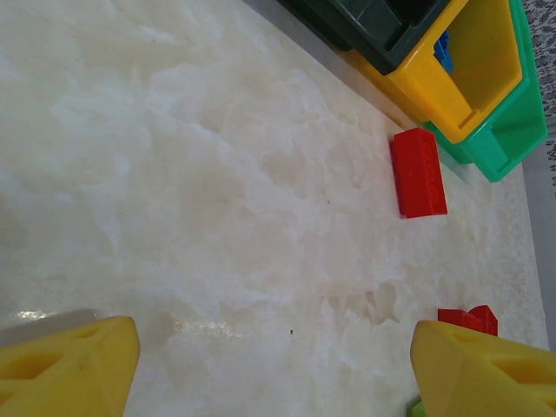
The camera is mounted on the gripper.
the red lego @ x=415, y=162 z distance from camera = 9.6 in
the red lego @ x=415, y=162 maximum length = 2.4 in
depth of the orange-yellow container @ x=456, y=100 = 10.1 in
